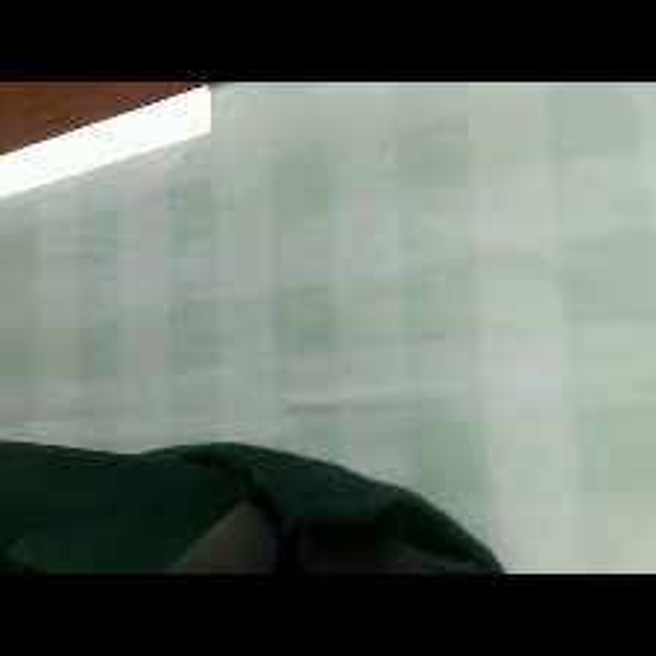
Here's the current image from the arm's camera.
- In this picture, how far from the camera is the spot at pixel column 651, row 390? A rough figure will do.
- 30 cm
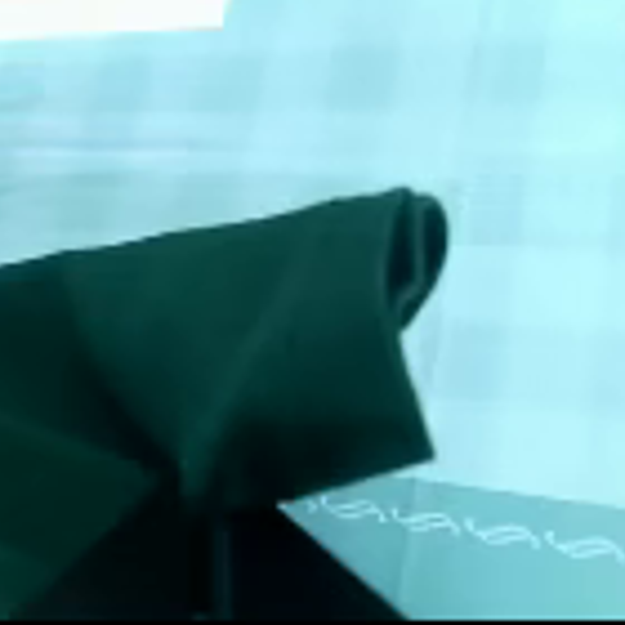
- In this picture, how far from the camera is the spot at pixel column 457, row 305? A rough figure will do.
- 52 cm
